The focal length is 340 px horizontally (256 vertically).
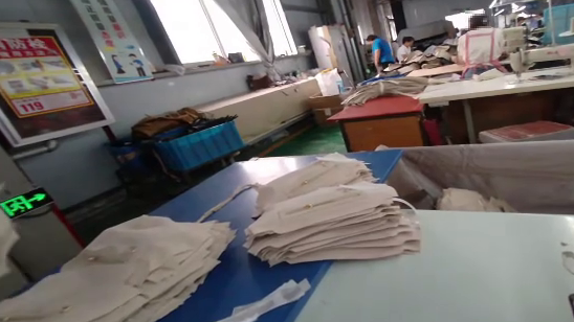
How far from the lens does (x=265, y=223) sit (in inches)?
23.88

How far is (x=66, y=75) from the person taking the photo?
2.796 meters

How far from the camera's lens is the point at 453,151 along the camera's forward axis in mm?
1073

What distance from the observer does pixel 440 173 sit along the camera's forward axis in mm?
1136

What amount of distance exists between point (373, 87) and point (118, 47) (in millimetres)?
2313

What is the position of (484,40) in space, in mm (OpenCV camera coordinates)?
(1657, -1356, 2515)

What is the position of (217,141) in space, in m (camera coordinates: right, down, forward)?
(-0.538, -0.213, 2.832)

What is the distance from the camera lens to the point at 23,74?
258.8cm

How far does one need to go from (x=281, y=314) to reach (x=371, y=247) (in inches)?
7.33

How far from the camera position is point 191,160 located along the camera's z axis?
2.688 metres

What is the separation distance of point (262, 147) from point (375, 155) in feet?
9.630

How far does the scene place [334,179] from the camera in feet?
2.617

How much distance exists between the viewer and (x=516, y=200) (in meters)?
1.061

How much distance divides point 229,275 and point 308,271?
0.145 m

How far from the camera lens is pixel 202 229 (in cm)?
69.3

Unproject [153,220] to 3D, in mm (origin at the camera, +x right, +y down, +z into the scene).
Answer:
(-253, 153, 732)
